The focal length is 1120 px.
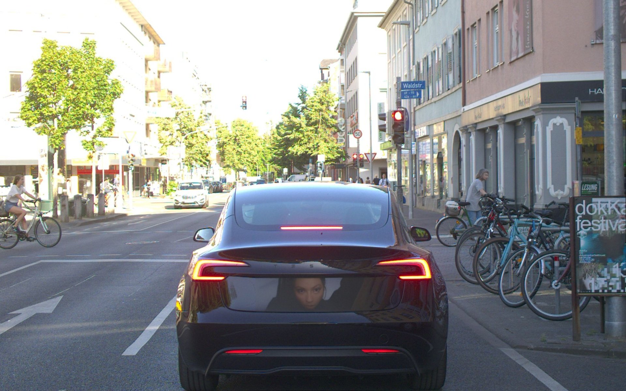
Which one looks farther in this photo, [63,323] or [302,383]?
[63,323]

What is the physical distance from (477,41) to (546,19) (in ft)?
36.4

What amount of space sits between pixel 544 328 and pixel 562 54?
18.5 meters

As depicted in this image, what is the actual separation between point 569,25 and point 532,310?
17.5 metres

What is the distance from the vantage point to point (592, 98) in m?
28.0

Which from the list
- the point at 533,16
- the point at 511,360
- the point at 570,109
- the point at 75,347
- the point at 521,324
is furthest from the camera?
the point at 533,16

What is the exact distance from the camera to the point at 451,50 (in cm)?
4646

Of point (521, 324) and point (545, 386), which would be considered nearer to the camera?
point (545, 386)

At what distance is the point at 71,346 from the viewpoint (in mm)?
10043

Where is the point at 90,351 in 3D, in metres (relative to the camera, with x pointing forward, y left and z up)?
(9.88, 1.95, -1.40)

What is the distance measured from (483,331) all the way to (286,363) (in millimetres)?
4508

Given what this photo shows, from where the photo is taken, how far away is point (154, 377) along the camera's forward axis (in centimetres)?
842

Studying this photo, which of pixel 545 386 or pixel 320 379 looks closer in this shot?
pixel 320 379

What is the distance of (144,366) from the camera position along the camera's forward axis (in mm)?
9030

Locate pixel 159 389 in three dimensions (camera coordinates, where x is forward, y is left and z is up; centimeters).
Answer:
(805, 109, -142)

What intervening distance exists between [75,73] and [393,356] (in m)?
40.9

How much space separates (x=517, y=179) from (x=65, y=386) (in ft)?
87.6

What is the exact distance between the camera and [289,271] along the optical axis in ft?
22.9

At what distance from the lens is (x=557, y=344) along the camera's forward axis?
9.84 metres

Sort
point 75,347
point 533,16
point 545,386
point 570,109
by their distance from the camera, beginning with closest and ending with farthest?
point 545,386
point 75,347
point 570,109
point 533,16

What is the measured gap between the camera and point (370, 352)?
688 centimetres

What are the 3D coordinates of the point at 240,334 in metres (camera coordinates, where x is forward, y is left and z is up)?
(6.90, 0.44, -0.88)

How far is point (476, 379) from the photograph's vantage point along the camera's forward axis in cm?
831
